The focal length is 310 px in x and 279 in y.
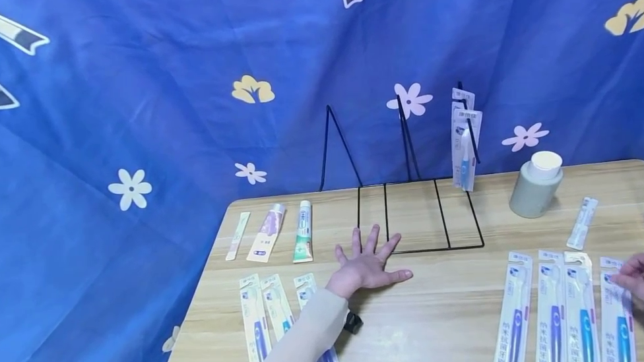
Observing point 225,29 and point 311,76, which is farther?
point 311,76

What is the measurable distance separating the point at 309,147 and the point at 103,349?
1.709ft

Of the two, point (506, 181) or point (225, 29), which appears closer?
point (225, 29)

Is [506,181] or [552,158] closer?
[552,158]

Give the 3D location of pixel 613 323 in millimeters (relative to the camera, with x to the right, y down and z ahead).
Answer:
(457, 250, 437)

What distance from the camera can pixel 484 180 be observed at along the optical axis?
0.708 metres

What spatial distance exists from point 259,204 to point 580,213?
730 millimetres

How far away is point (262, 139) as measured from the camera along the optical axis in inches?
25.50

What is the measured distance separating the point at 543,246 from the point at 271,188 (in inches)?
24.06

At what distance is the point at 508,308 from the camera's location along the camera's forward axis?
49.3cm

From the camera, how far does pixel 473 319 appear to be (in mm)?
497

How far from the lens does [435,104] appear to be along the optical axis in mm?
557

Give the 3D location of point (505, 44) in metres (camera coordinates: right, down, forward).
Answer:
(0.287, -0.238, 0.464)

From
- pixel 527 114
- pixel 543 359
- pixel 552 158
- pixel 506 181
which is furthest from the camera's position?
pixel 506 181

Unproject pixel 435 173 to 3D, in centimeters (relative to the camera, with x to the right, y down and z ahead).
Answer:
(26.7, -2.0, 71.0)

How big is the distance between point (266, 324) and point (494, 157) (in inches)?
24.14

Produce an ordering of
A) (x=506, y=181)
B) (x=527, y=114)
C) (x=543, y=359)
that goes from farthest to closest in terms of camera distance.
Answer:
(x=506, y=181) > (x=527, y=114) > (x=543, y=359)

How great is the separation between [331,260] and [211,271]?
269mm

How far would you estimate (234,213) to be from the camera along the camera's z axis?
0.819 m

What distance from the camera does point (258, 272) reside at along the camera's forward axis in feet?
2.216

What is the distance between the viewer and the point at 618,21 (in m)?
0.419

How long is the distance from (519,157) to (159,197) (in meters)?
0.761

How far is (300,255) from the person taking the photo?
673 mm
